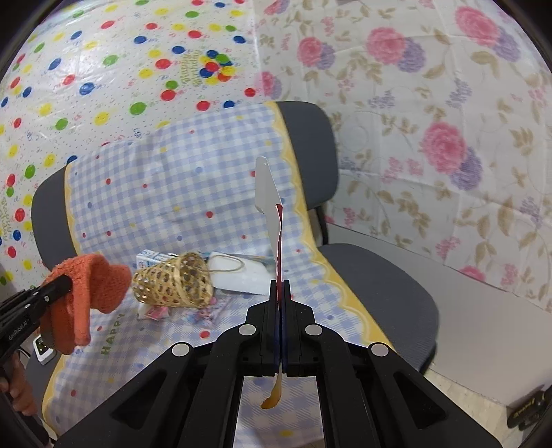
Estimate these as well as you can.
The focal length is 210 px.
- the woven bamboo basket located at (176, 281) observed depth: 268 mm.
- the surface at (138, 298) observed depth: 299 mm.
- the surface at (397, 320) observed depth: 247 mm.
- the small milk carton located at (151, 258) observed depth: 361 mm.
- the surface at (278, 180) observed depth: 455 mm.
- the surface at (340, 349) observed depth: 65 mm.
